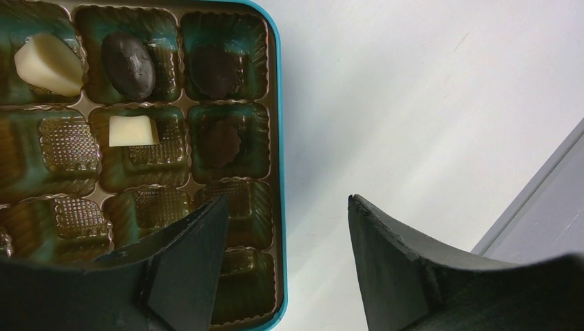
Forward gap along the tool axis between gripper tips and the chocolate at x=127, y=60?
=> Approximately 4.8 centimetres.
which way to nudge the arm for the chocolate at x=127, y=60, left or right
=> Left!
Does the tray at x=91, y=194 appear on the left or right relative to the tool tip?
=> I'm going with left.
